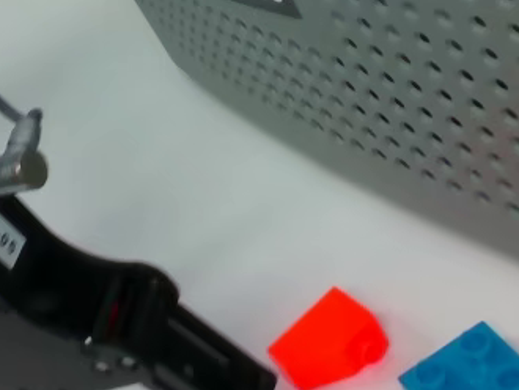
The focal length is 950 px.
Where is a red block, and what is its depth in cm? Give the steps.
Pixel: (331, 338)
Edge pixels: (292, 383), (370, 310)
Size in pixels = sqrt((370 - 292)**2 + (383 - 310)**2) = 107 px
Actual size ~ 3.3 cm
Depth = focal length * actual size / size in pixels = 950 * 3.3 / 107 = 29.3 cm
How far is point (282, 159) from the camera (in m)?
0.387
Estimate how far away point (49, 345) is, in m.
0.256
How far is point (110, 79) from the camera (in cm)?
49.8
